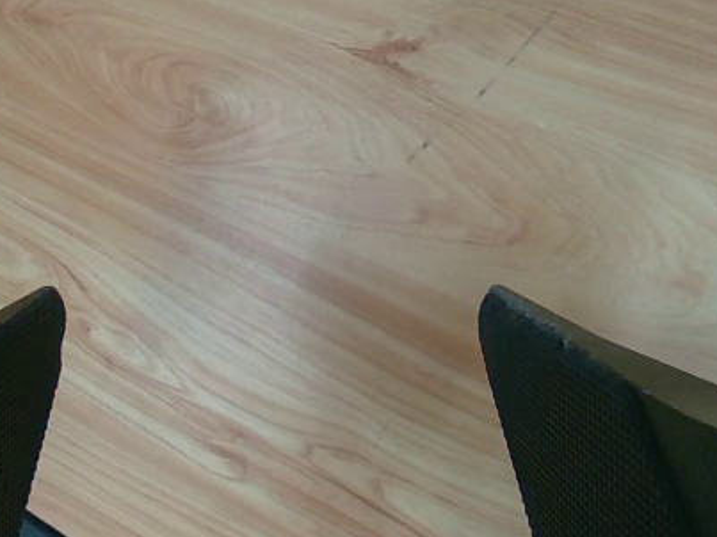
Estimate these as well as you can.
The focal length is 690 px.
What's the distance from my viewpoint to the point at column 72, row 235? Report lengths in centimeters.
24.2 cm.

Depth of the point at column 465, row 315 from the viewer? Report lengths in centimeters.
21.6 cm.

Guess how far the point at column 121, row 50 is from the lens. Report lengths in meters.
0.236 m.

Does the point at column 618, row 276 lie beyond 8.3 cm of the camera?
Yes.

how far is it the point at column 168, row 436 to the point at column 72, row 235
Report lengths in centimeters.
8.0 cm.

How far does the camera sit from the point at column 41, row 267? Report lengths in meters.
0.245 m.

